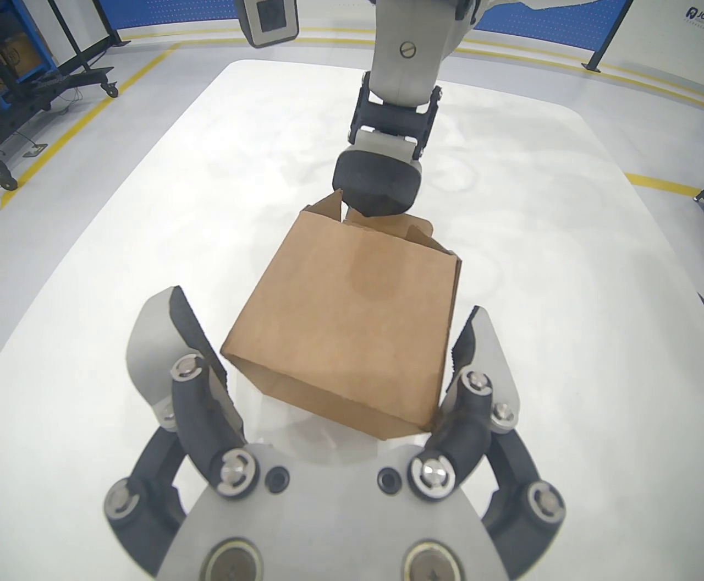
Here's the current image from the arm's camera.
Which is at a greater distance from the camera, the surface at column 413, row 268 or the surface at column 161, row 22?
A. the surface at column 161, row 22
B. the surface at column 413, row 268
A
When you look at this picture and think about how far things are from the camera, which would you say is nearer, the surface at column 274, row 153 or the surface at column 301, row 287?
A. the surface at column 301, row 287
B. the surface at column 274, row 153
A
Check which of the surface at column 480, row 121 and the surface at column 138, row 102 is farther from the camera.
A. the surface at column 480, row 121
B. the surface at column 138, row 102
B
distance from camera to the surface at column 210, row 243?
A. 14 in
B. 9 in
B
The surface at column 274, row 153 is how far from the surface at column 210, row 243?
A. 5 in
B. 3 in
A
